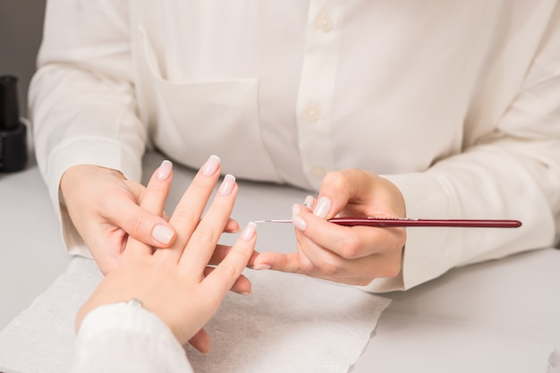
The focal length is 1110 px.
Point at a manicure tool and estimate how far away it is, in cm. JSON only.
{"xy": [414, 222], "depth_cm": 75.2}
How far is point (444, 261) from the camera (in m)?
0.859
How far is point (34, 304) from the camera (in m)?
0.790
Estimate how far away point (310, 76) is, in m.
0.883
